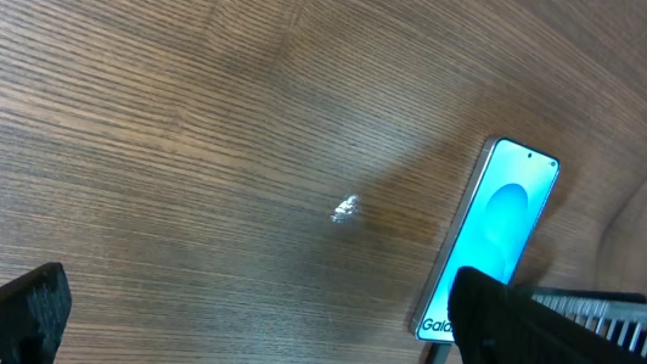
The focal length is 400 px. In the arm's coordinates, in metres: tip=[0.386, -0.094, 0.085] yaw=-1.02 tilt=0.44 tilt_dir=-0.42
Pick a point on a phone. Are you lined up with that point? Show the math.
Phone: at (515, 171)
Where the gripper would land: (187, 174)
Error right in the picture ≈ 0.211 m
Error up in the picture ≈ -0.015 m
Picture right, in the arm's axes = (cos(yaw), sin(yaw)) = (cos(-1.02), sin(-1.02)) = (0.523, -0.852)
Picture up, in the arm's axes = (-sin(yaw), cos(yaw)) = (0.852, 0.523)
Move = error right × picture right + error up × picture up = 0.211 × (0.523, -0.852) + (-0.015) × (0.852, 0.523) = (0.098, -0.188) m
Target = tip + move = (0.386, -0.094) + (0.098, -0.188) = (0.484, -0.282) m
Distance to move = √(0.098² + (-0.188)²) = 0.212 m
Lined up (within 0.02 m)? 0.212 ≥ 0.02, so no
